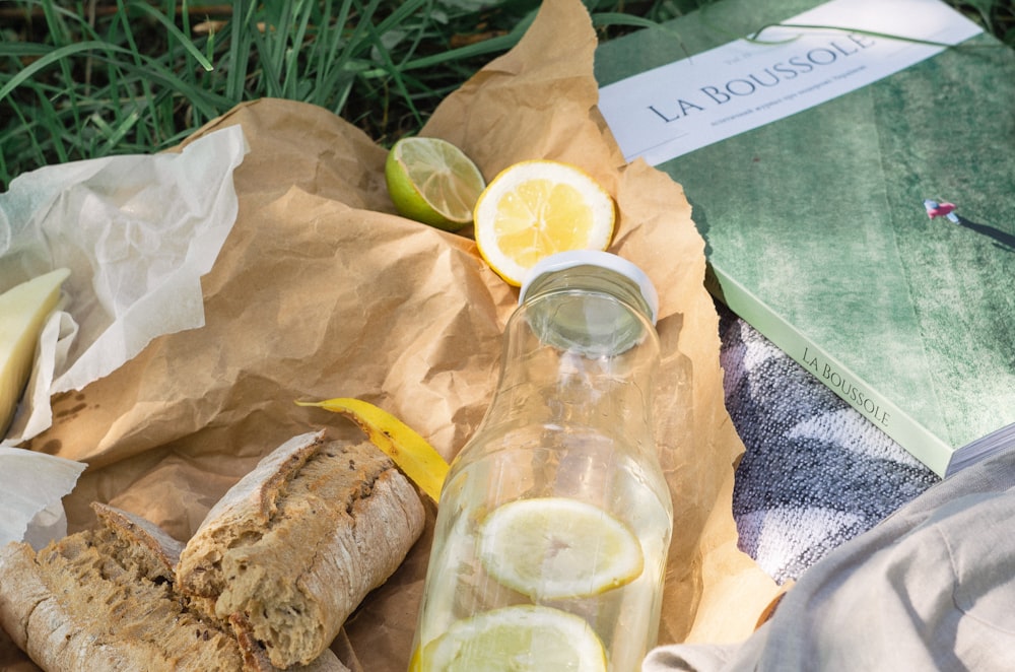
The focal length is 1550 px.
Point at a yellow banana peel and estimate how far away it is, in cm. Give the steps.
Pixel: (393, 442)
Edge pixels: (297, 401), (444, 479)
Apparent span = √((444 − 297)² + (479 − 401)²) = 166 px
Real span ≈ 6.7 cm
Depth = focal length × real span / apparent span = 1550 × 6.7 / 166 = 62.6 cm
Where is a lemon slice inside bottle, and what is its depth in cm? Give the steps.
Pixel: (557, 548)
Edge pixels: (480, 540), (643, 558)
Apparent span = √((643 − 480)² + (558 − 540)²) = 164 px
Real span ≈ 5.9 cm
Depth = focal length × real span / apparent span = 1550 × 5.9 / 164 = 55.8 cm
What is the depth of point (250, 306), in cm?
65.4
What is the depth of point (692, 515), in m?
0.605
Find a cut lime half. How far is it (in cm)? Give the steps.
Pixel: (432, 182)
Edge pixels: (390, 151), (471, 210)
Apparent span = √((471 − 390)² + (210 − 151)²) = 100 px
Real span ≈ 4.4 cm
Depth = focal length × real span / apparent span = 1550 × 4.4 / 100 = 68.2 cm
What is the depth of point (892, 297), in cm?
64.5
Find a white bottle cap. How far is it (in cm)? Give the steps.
Pixel: (600, 262)
Edge pixels: (536, 262), (655, 286)
Apparent span = √((655 − 536)² + (286 − 262)²) = 121 px
Real span ≈ 4.9 cm
Depth = focal length × real span / apparent span = 1550 × 4.9 / 121 = 62.8 cm
